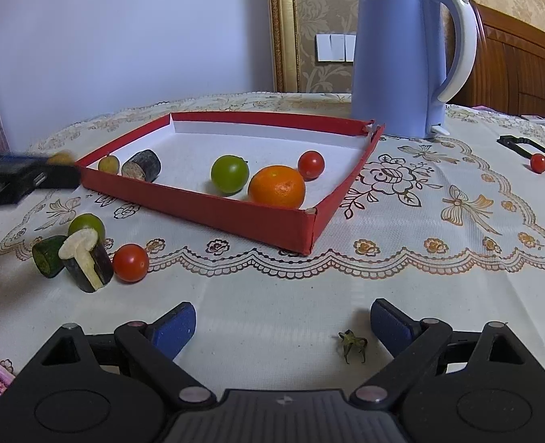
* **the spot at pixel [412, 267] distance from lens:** 7.1 inches.
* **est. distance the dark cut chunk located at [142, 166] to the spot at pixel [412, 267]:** 10.1 inches.
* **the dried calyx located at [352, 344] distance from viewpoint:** 5.5 inches.
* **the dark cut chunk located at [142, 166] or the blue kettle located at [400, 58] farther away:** The blue kettle.
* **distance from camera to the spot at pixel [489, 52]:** 28.4 inches.
